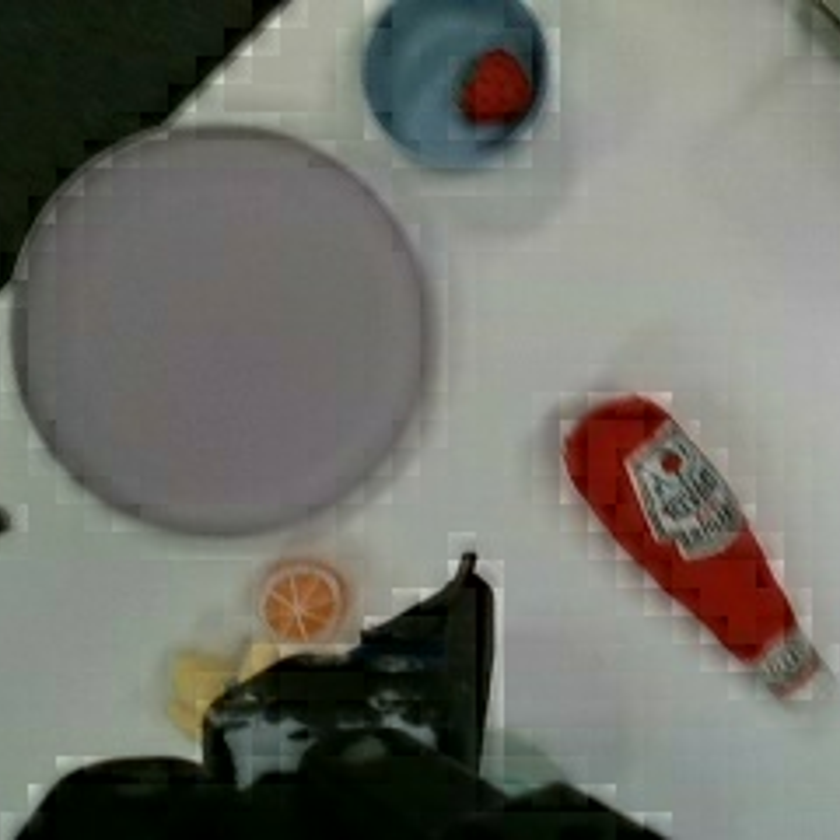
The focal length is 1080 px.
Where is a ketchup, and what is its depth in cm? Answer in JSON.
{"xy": [649, 481], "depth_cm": 61.5}
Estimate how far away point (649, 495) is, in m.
0.61
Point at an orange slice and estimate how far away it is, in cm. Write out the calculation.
Location: (302, 600)
Opposite edges: (260, 602), (344, 602)
Span in the image = 344 - 260 = 84 px
Actual span ~ 4.8 cm
Depth = focal length * actual span / span in the image = 1080 * 4.8 / 84 = 61.7 cm
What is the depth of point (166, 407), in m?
0.61
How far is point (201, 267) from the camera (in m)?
0.60
